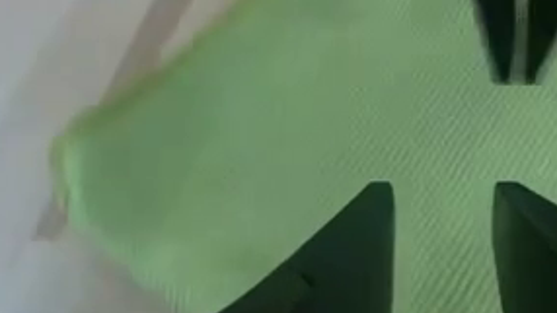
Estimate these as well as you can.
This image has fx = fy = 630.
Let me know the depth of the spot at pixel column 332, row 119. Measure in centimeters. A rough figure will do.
19 centimeters.
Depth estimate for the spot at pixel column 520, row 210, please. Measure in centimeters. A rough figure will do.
9 centimeters.
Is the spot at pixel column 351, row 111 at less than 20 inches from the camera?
Yes.
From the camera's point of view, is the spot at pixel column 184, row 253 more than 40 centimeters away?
No.
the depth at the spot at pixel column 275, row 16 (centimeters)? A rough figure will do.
22 centimeters.
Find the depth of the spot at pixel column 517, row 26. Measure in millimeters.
128 millimeters.
